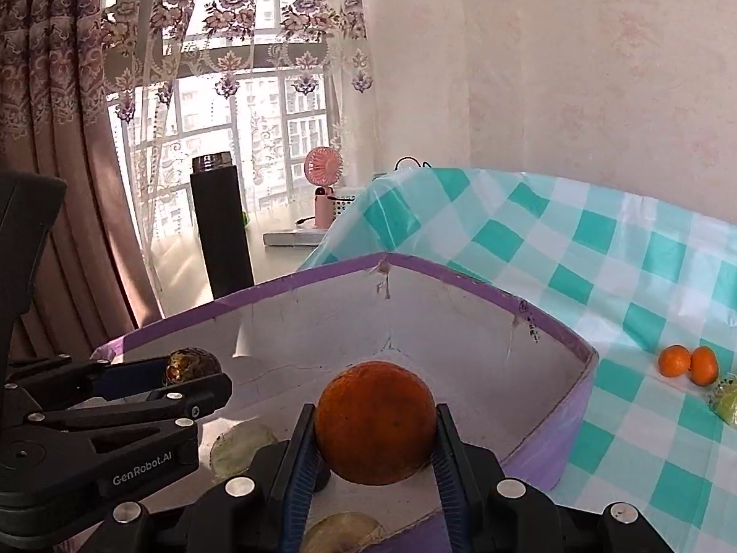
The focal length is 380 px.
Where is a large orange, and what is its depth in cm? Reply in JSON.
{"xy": [376, 423], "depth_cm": 10.3}
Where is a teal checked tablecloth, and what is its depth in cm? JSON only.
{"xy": [651, 500], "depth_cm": 22.1}
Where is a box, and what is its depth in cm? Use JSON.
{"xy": [558, 327], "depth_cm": 24.3}
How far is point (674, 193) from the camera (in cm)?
63.5
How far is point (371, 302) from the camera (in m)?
0.398
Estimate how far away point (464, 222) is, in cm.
47.0
